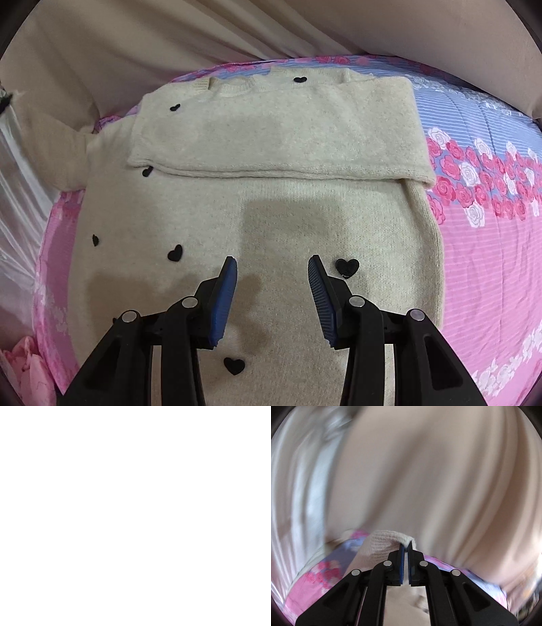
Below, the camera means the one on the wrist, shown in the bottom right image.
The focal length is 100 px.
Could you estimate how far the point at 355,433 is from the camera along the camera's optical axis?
17.7cm

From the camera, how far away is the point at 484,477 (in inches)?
8.12

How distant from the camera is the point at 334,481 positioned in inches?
8.64

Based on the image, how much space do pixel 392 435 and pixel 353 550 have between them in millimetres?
376

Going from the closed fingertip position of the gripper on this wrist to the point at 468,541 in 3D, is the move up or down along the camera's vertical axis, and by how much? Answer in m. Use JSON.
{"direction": "down", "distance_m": 0.055}

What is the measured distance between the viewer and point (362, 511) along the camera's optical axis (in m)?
0.326

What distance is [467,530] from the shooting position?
307 mm

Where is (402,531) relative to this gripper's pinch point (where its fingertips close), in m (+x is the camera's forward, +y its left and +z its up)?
(0.249, 0.011, -0.016)

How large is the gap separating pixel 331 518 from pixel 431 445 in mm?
354

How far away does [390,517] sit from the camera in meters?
0.352

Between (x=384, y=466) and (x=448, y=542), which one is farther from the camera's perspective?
(x=448, y=542)

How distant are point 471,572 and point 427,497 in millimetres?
458

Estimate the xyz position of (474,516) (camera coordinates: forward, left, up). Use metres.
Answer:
(0.274, -0.208, 0.002)

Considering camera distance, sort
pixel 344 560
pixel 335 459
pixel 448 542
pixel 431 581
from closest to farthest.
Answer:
1. pixel 431 581
2. pixel 335 459
3. pixel 344 560
4. pixel 448 542

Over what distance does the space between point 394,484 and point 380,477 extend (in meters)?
0.039

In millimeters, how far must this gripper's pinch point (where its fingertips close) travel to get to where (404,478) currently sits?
182

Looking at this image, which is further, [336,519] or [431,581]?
[336,519]

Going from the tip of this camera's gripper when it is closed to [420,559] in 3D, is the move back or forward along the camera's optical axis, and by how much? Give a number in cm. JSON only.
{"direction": "back", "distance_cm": 4.7}

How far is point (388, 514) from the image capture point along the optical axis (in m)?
0.341

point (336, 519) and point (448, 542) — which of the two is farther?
point (448, 542)

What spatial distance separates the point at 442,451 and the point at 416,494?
5.28 inches

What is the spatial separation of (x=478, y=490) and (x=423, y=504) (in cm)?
16.6

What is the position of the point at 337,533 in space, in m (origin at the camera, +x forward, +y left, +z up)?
(0.324, 0.250, -0.060)

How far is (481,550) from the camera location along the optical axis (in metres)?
0.325

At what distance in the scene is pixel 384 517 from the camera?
1.154 ft

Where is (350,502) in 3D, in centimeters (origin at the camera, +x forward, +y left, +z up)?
(28.4, 16.9, 4.5)

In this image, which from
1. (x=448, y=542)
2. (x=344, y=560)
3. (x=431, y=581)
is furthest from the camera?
(x=448, y=542)
